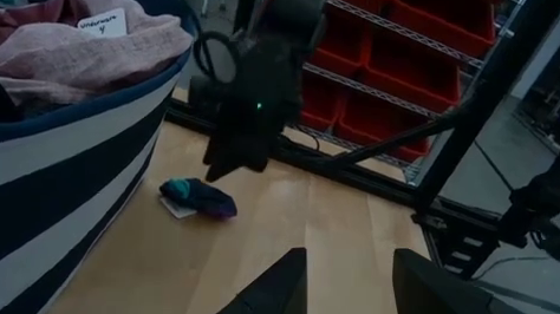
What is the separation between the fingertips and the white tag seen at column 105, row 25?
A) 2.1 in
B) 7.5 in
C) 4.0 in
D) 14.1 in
D
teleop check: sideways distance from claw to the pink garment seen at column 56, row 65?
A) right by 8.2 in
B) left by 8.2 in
B
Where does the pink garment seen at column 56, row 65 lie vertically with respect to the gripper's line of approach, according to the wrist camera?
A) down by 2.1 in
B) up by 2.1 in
B
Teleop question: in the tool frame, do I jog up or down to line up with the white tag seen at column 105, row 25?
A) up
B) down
A
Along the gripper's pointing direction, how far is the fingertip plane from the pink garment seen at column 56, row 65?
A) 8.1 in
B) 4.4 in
A
